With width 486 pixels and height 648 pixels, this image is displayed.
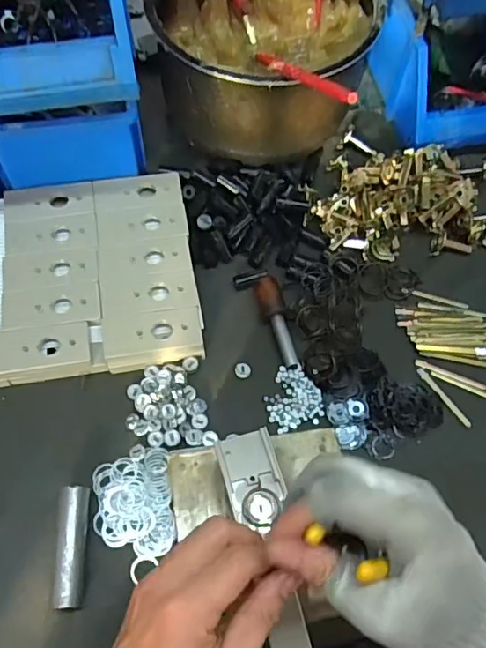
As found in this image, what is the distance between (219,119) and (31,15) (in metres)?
0.19

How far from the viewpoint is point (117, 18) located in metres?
0.41

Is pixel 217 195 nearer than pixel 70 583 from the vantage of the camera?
No

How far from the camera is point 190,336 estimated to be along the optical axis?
0.51 m

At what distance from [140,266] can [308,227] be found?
7.42 inches

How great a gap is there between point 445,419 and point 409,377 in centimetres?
5.0

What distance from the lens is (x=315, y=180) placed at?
0.63 meters

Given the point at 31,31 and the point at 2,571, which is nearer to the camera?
the point at 2,571

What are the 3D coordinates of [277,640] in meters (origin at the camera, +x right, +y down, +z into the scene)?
(0.026, 0.235, 0.385)

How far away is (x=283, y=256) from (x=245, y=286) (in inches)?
2.10

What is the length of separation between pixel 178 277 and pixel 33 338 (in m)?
0.15

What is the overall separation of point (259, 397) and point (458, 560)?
259mm

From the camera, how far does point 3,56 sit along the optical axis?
41.5cm

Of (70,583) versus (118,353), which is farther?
(118,353)

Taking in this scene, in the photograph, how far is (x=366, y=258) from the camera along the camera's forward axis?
572 mm

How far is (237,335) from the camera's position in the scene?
54.0cm

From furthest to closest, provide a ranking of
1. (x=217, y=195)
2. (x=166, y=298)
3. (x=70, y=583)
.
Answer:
1. (x=217, y=195)
2. (x=166, y=298)
3. (x=70, y=583)

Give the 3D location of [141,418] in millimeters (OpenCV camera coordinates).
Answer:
(-93, 87, 488)

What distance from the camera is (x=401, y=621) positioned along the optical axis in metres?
0.27

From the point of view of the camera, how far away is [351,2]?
59.9 centimetres

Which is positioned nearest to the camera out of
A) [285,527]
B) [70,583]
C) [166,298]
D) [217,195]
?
[285,527]

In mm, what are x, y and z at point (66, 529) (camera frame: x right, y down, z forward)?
(-143, 167, 424)

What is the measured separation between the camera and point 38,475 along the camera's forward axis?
18.41 inches
